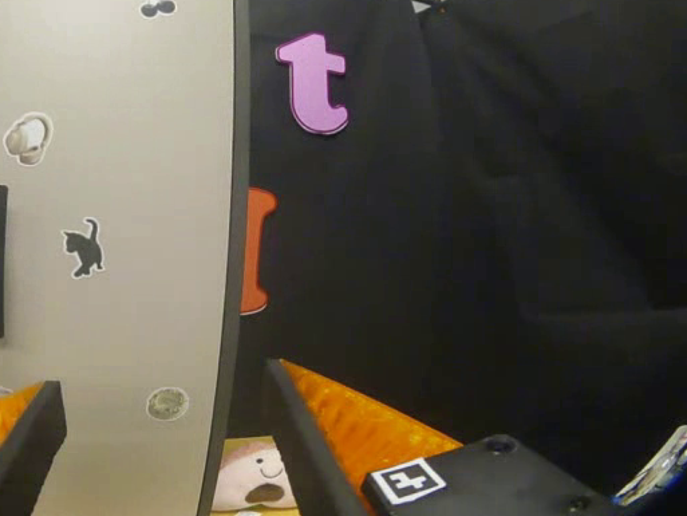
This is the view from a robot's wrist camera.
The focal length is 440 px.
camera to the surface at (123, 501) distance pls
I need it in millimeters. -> 422 mm
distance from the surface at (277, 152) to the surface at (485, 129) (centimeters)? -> 56.4 cm
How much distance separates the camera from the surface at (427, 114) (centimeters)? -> 109.9 cm
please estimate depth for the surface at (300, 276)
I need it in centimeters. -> 97.7 cm
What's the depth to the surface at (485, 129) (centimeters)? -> 105.2 cm
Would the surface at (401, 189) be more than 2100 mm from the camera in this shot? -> No
